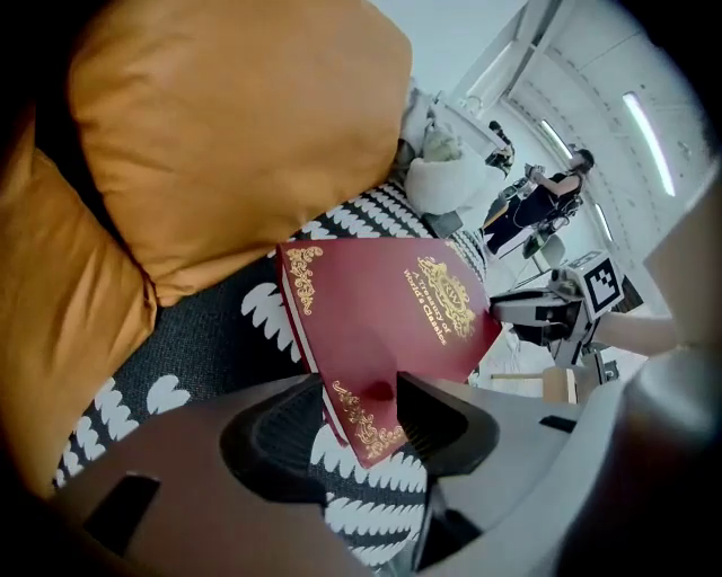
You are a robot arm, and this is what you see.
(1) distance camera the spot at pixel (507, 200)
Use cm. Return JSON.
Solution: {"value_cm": 59.2}
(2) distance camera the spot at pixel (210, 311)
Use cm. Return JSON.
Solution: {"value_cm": 13.5}
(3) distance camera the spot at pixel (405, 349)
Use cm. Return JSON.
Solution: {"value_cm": 11.6}
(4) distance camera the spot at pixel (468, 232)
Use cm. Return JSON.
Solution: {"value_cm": 49.6}
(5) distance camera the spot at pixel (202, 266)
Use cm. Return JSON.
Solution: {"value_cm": 12.9}
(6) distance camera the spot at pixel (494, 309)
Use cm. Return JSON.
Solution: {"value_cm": 20.6}
